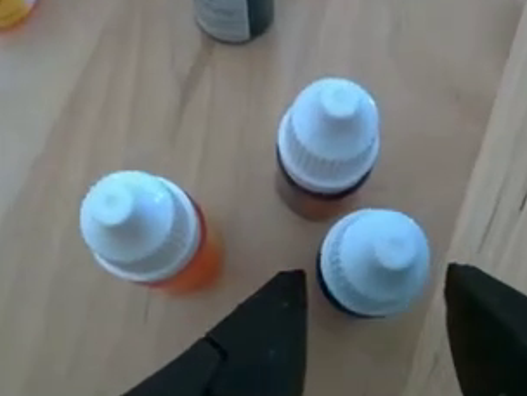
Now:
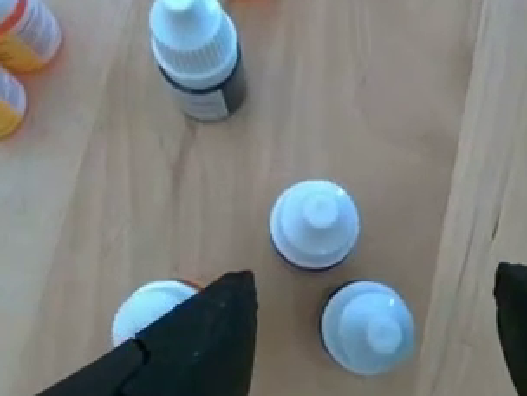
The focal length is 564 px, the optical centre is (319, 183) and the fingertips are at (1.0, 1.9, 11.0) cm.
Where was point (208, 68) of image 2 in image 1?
out of view
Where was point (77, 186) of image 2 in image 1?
[75, 89]
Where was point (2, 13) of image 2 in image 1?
out of view
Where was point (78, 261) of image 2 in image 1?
[63, 166]
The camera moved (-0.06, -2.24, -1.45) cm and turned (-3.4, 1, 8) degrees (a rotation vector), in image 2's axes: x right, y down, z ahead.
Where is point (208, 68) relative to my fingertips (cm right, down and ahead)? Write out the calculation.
In image 1: out of view, so can't triangulate
Depth ≈ 11.7 cm
Right of the camera = (x - centre x) * depth / focal length = (208 - 319) * 11.7 / 564 = -2.3 cm
Down from the camera = (y - centre y) * depth / focal length = (68 - 183) * 11.7 / 564 = -2.4 cm
From the fingertips = (right, down, depth) - fingertips = (-2.3, -2.4, 11.7) - (1.0, 1.9, 11.0) = (-3.3, -4.3, 0.7) cm
Is that point where the fingertips would close? no
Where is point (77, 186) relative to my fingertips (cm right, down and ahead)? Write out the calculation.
In image 1: (75, 89)
Lens distortion: small
Without the rotation = (75, 89) rotated by (3.4, -1, -8) degrees = (47, 90)
Parallax in y = 90 - 186 = -96 px
Pixels from centre = 90 - 183 = -93 px
Depth = (focal length * move down - pixels from centre * move ahead) / parallax = (564 * (-2.24) - (-93) * (-1.45)) / (-96) = (-1263.36 - 134.85) / (-96) = -1398.21 / (-96) = 14.6 cm
Right of the camera = (x - centre x) * depth / focal length = (77 - 319) * 14.6 / 564 = -6.3 cm
Down from the camera = (y - centre y) * depth / focal length = (186 - 183) * 14.6 / 564 = 0.1 cm
From the fingertips = (right, down, depth) - fingertips = (-6.3, 0.1, 14.6) - (1.0, 1.9, 11.0) = (-7.3, -1.8, 3.6) cm
Is that point where the fingertips would close? no
